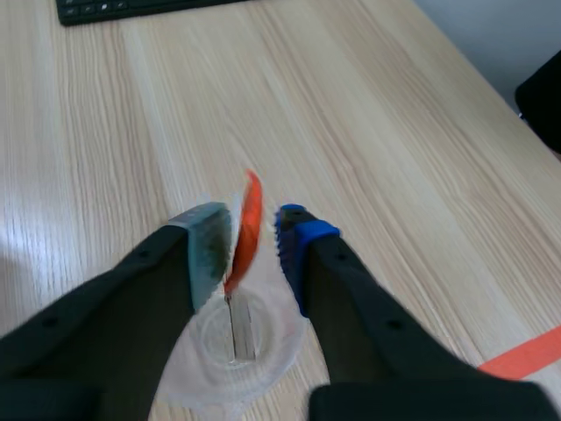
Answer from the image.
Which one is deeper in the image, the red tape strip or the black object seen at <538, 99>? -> The black object is the farther one.
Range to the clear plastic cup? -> 0.252 m or so.
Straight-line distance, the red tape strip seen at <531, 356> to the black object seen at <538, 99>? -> About 0.364 m.
